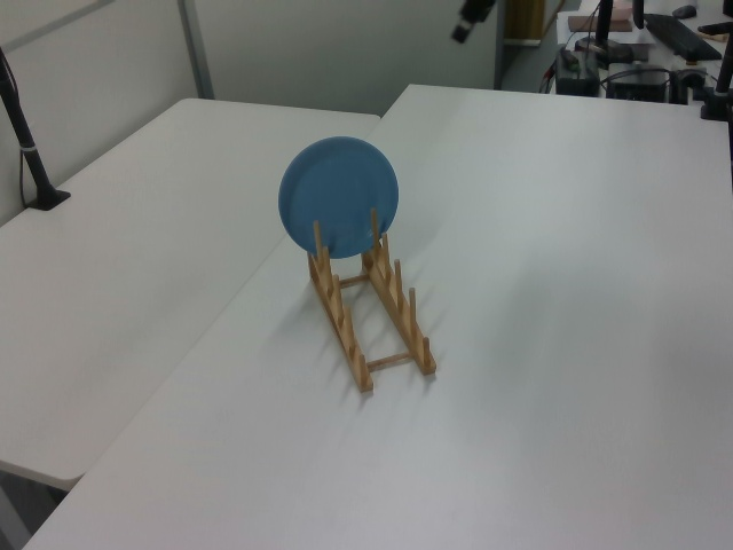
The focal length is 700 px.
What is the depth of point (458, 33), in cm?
100.1
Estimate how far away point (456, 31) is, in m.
0.999
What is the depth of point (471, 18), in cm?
96.0
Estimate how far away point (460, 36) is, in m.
1.000
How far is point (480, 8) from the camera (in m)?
0.948
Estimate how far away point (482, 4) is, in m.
0.944
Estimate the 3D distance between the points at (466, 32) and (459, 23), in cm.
1.8
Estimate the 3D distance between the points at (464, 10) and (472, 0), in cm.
1.7
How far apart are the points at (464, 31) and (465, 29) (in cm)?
0.4
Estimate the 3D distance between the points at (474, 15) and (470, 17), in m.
0.007
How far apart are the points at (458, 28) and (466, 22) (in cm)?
1.5
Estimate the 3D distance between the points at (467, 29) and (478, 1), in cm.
5.2
